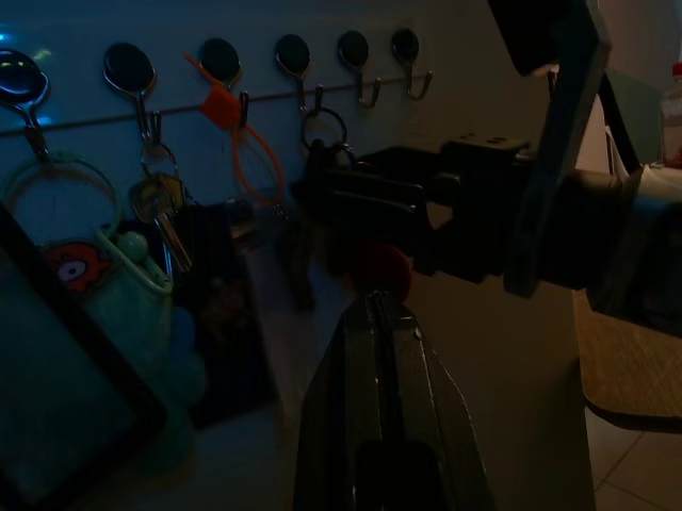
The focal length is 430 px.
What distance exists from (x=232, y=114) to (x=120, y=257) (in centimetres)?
9.0

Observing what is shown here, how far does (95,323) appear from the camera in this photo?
5.60 inches

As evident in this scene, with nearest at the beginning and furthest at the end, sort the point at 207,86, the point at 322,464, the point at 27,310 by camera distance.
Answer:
the point at 322,464 < the point at 27,310 < the point at 207,86

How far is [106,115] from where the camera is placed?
0.586 feet

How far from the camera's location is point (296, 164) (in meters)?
0.231

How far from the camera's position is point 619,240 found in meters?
0.144

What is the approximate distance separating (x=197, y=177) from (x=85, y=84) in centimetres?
5.7

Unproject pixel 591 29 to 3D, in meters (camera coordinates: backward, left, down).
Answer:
(-0.124, -0.074, -0.068)

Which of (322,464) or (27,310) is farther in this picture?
(27,310)

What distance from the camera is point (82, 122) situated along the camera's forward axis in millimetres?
174

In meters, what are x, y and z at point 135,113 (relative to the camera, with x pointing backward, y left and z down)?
(-0.185, 0.090, -0.064)

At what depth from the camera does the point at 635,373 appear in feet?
1.204

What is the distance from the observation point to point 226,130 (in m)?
0.209

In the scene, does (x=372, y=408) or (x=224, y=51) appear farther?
(x=224, y=51)

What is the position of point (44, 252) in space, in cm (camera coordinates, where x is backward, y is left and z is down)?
(-15.6, 11.0, -0.2)

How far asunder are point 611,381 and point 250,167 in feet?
1.150

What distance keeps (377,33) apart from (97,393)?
23.6 centimetres

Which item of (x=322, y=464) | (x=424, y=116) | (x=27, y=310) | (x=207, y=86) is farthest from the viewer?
(x=424, y=116)

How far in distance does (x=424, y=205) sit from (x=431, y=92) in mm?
140

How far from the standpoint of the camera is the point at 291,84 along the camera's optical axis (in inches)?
8.88

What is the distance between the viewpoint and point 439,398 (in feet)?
0.241

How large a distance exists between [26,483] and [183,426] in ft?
0.168

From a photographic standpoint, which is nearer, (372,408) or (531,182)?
(372,408)
